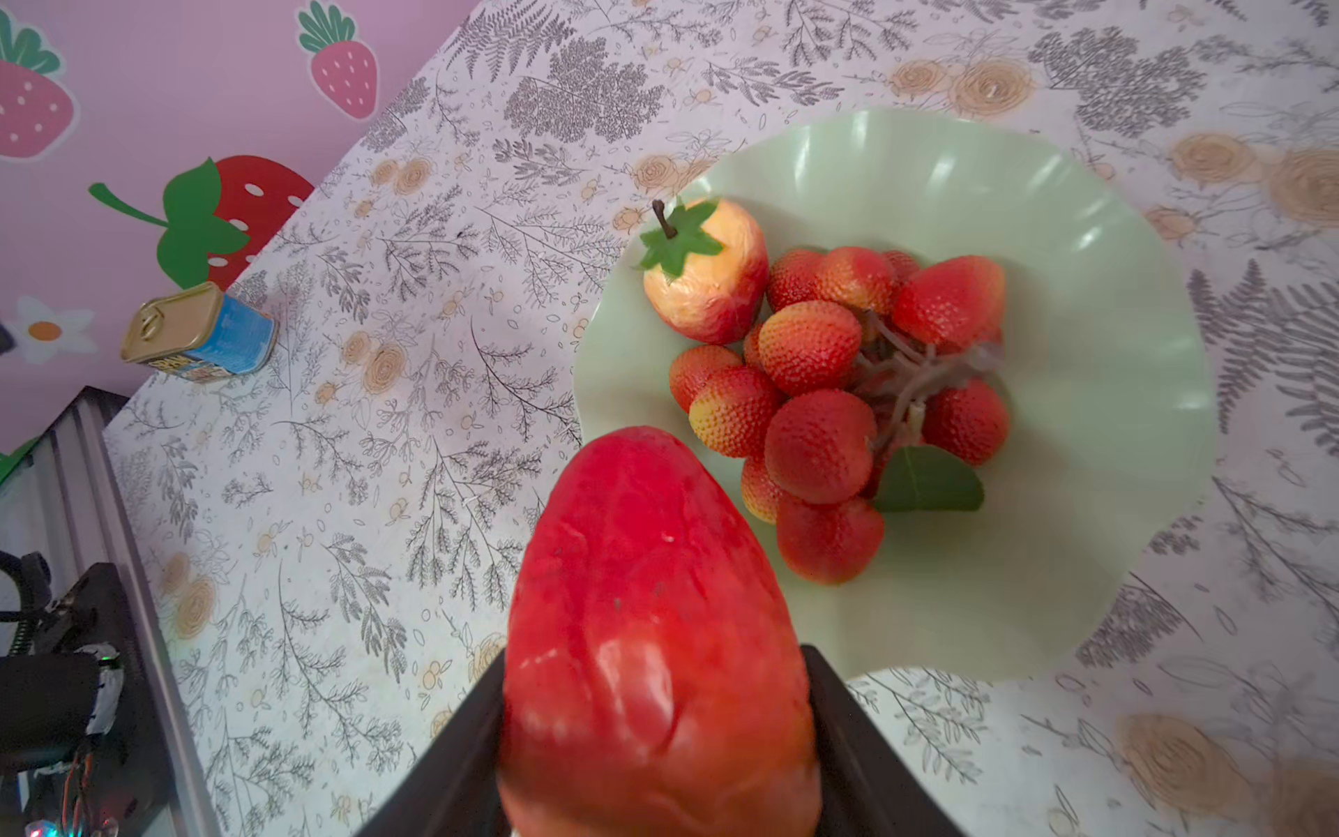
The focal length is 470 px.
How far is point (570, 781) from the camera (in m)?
0.062
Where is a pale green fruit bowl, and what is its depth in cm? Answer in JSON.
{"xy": [1050, 290], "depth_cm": 18.9}
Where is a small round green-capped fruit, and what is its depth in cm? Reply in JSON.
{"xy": [706, 276], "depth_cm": 19.8}
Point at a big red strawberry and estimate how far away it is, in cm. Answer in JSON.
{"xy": [653, 579], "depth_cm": 7.3}
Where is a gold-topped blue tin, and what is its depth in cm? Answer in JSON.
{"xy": [199, 333], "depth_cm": 35.9}
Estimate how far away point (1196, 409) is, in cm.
14.5
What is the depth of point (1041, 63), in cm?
27.0
